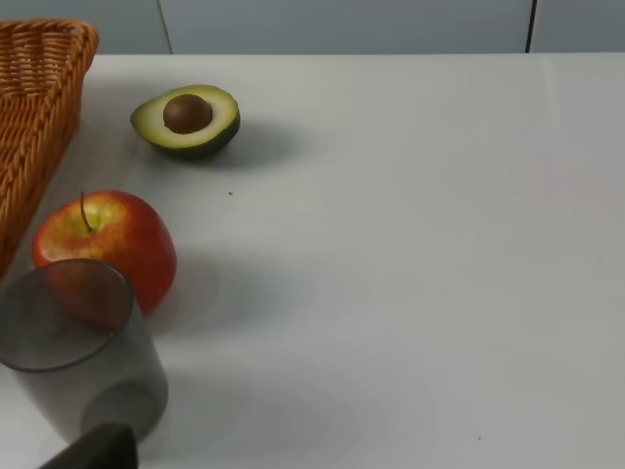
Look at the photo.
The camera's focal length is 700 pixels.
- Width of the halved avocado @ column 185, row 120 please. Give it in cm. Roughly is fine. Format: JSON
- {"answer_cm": 7}
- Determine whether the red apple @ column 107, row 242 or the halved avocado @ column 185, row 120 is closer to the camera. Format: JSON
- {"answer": "red apple"}
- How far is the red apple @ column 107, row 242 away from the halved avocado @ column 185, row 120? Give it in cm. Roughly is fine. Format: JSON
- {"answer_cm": 16}
